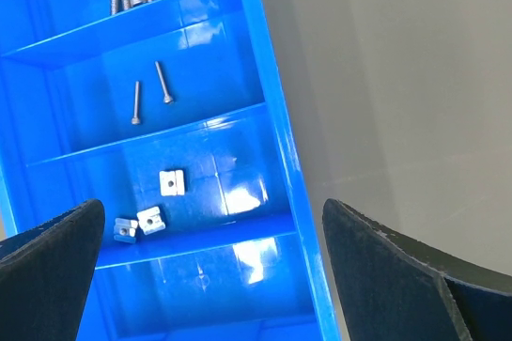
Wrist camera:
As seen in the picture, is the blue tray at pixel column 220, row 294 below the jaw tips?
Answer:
Yes
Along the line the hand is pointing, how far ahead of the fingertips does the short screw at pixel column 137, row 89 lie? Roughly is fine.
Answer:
16 centimeters
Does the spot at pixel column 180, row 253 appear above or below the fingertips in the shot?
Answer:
Below
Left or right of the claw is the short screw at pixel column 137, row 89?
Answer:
Left
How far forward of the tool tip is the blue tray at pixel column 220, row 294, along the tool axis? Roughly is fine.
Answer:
3 centimeters
